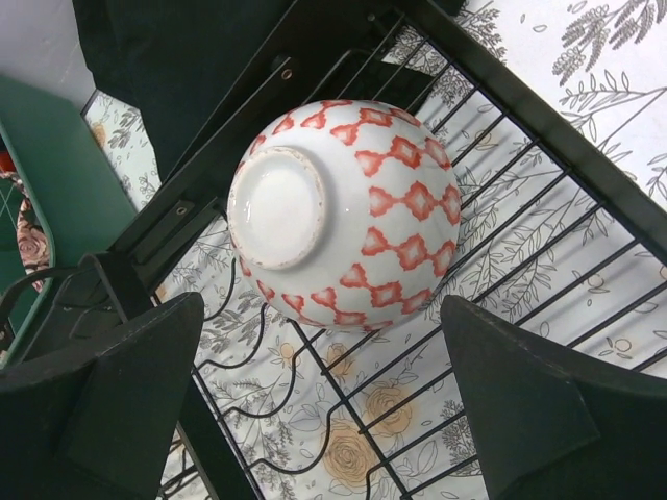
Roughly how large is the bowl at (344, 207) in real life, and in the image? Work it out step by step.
Physical size ≈ 9.8 cm
Opposite edges: (227, 215), (460, 215)
Apparent size = 460 - 227 = 233 px
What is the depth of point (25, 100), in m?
0.337
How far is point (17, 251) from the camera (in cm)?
36.2
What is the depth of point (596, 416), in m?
0.064
